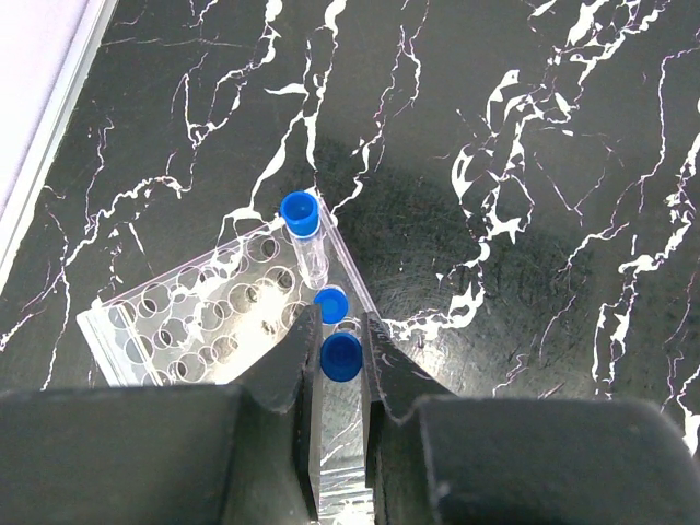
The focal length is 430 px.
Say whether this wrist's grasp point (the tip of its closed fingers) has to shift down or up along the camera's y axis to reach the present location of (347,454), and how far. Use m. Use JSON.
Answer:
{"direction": "down", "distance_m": 0.087}

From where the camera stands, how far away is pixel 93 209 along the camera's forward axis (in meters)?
0.238

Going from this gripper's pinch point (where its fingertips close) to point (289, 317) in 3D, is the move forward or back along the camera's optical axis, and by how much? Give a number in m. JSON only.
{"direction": "forward", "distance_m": 0.089}

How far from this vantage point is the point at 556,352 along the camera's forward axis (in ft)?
0.792

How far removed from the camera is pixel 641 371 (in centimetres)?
24.2

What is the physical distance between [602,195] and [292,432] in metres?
0.241

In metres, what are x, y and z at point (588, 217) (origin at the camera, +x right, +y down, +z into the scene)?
(0.135, -0.028, 0.240)

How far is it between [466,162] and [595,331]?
0.122 metres

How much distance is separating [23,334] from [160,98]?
0.504 ft

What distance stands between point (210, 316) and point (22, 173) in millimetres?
132

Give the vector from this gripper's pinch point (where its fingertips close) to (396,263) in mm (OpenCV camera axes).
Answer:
(27, -21, 91)

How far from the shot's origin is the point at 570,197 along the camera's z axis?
0.240 metres

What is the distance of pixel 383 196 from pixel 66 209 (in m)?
0.178

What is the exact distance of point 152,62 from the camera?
0.236 metres

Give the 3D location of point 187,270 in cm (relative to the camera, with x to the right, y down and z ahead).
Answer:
(-9.2, 0.2, 23.8)

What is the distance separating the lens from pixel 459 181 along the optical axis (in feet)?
0.785

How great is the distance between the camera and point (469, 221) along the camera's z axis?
9.44 inches

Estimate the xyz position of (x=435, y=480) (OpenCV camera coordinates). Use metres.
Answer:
(0.010, 0.025, 0.050)

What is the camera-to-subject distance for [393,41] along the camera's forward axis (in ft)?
0.780

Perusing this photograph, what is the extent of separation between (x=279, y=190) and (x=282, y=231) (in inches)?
0.90

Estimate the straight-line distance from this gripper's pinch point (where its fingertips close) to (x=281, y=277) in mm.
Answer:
96

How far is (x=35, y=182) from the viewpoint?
0.777ft
